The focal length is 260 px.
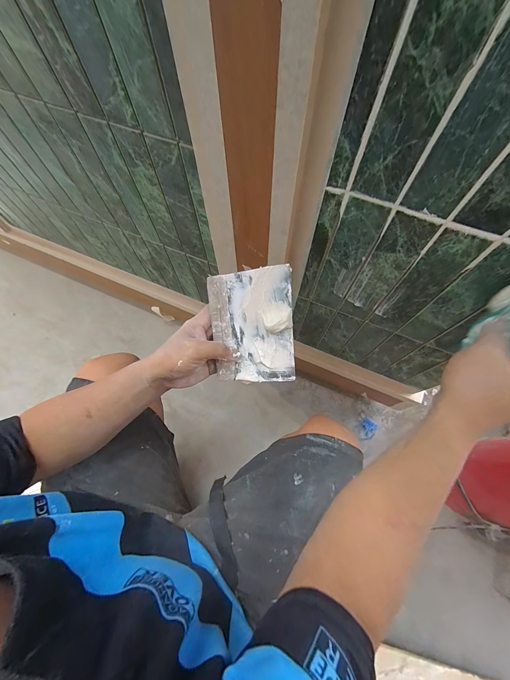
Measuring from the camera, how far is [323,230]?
305 millimetres

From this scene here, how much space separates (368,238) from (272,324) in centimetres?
14.4

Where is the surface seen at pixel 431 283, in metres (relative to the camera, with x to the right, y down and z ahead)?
(0.207, -0.067, 0.303)

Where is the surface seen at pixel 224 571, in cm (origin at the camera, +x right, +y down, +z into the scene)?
(-4.0, 30.3, 33.8)

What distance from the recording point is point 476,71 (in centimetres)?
16.0

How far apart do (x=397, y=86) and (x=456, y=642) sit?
2.993 ft

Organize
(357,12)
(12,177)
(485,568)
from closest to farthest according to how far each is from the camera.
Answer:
1. (357,12)
2. (12,177)
3. (485,568)

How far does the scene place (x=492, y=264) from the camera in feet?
0.838

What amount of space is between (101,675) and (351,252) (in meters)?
0.400

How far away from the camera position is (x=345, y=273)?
34.8 cm

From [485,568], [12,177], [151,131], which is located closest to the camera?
[151,131]

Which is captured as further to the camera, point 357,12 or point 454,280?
point 454,280

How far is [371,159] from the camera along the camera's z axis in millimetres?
223

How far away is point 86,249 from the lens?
2.086 feet

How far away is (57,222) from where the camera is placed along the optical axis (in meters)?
0.591

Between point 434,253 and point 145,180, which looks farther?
point 145,180

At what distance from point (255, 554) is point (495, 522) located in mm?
482

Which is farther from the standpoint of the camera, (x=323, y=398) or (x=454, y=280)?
(x=323, y=398)

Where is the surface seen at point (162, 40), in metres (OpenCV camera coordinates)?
(-0.076, -0.247, 0.213)

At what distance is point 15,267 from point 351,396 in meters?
1.192

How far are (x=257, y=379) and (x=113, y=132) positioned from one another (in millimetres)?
345

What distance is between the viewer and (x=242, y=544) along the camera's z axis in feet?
1.171

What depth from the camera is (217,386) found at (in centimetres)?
71.7
